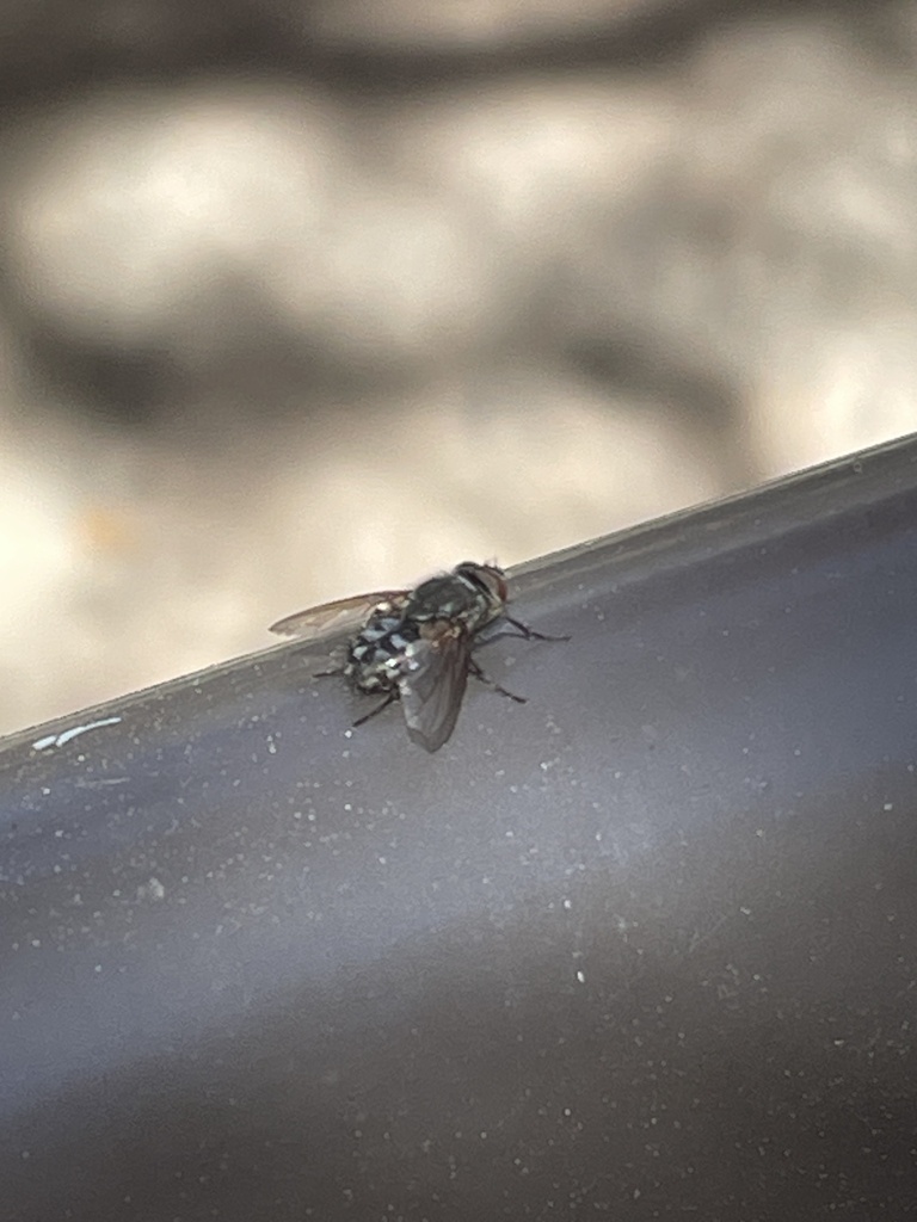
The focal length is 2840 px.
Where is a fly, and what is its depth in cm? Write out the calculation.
Pixel: (419, 645)
Edges: (270, 629), (566, 637)
Size in the image = sqrt((566 - 270)**2 + (637 - 629)**2) = 296 px
Real size ~ 1.4 cm
Depth = focal length * real size / size in the image = 2840 * 1.4 / 296 = 13.4 cm
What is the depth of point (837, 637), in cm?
11.9
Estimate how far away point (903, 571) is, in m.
0.121
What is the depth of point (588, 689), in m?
0.119
